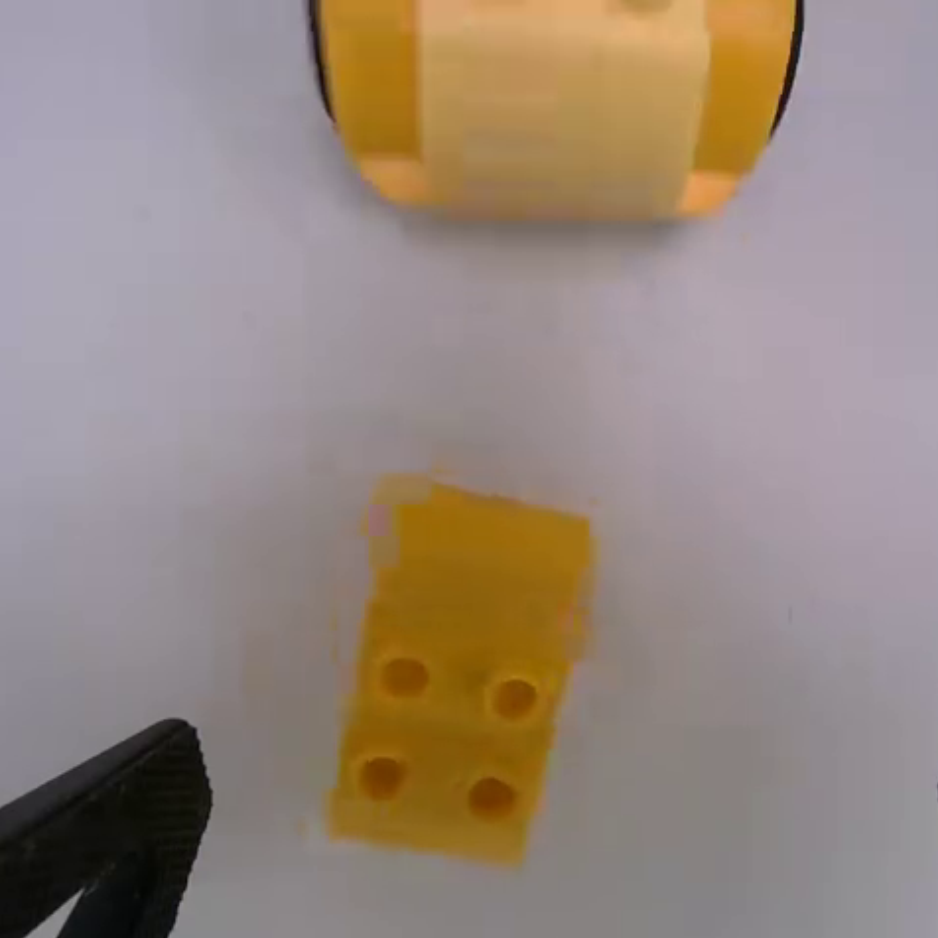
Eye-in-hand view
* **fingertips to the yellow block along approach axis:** 1.6 centimeters.
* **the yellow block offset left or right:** 1.7 centimeters to the left.
